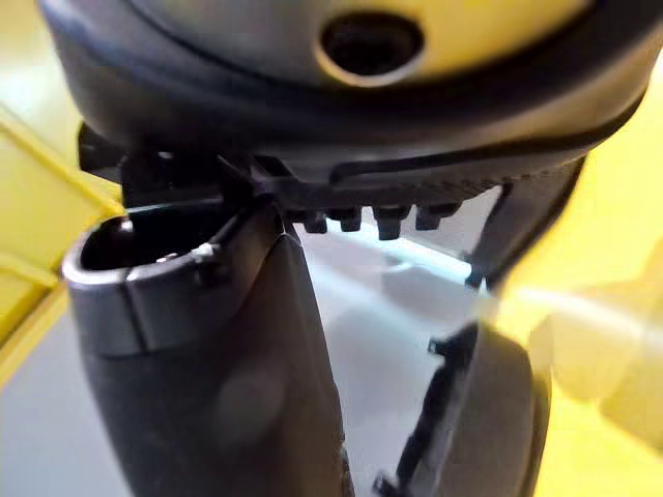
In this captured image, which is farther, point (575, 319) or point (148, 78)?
point (575, 319)

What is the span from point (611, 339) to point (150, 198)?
0.165 metres

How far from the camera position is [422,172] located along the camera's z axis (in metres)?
0.065

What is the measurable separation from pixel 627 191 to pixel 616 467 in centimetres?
12.8

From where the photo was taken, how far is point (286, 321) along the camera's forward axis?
0.231 feet

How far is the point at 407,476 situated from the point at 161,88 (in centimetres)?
18.6

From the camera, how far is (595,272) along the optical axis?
0.127 metres

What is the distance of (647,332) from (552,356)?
3.8 cm

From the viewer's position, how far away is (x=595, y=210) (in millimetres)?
173

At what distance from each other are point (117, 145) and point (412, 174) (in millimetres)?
62

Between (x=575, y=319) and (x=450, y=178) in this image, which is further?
(x=575, y=319)

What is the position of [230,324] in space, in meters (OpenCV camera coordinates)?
(-0.020, 0.013, 0.057)

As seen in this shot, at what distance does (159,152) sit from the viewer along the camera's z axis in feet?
0.212

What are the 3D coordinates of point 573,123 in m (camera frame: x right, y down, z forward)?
(0.045, -0.025, 0.060)

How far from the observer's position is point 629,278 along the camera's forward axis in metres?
0.113

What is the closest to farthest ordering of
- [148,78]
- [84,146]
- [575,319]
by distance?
[148,78] → [84,146] → [575,319]

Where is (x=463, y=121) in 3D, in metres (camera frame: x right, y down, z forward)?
(0.022, -0.024, 0.057)

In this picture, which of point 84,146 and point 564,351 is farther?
point 564,351

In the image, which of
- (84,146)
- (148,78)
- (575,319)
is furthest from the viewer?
(575,319)

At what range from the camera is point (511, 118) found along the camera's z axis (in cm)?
5.7

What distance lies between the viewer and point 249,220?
0.064 meters

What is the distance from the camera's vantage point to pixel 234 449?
2.55 inches

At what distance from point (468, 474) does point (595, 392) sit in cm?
6.3
